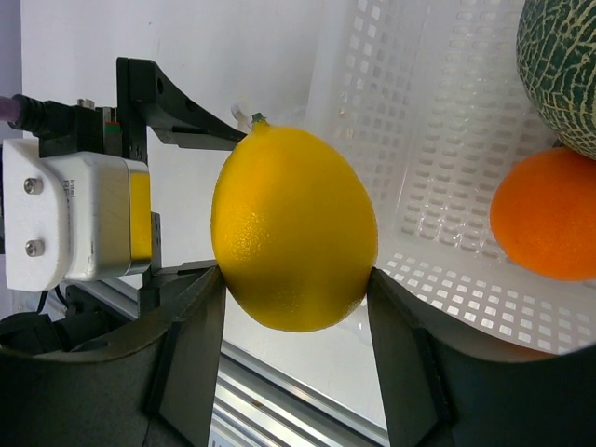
### Estimate the width of the lemon: is it above 29 millimetres?
yes

### Taking the lemon as reference, does the orange fruit seen at [543, 209] lie to the right or left of it in the picture?
right

### Relative to where the lemon is, is the orange fruit seen at [543, 209] farther from the lens or closer to it?
farther

